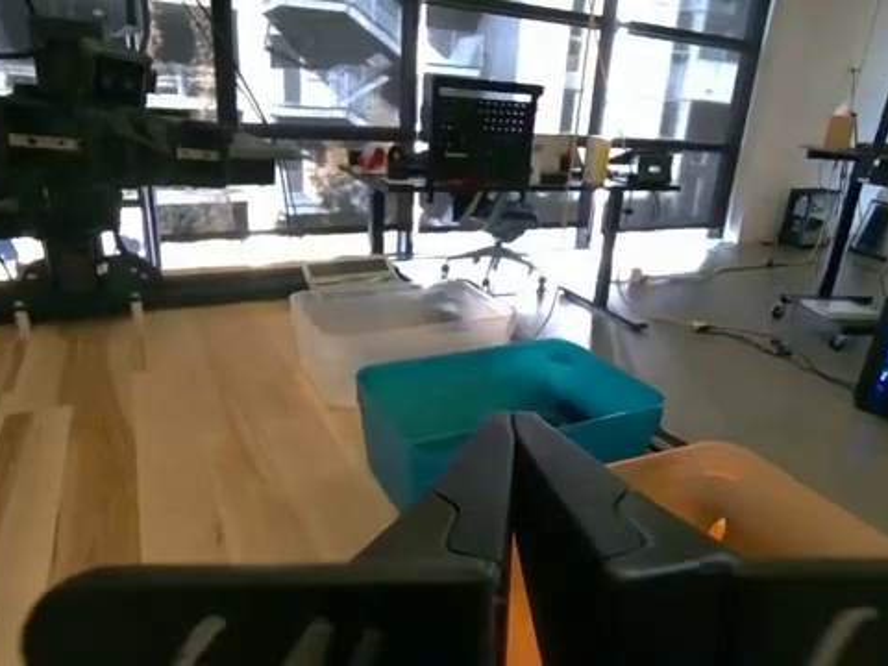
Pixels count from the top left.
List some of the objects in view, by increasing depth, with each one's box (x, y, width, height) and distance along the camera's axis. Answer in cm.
1. teal plastic bin: [357, 340, 307, 171]; 45.1 cm
2. clear plastic bin: [290, 281, 224, 126]; 60.9 cm
3. black office chair: [442, 192, 104, 98]; 385.8 cm
4. black computer tower: [777, 189, 61, 61]; 536.2 cm

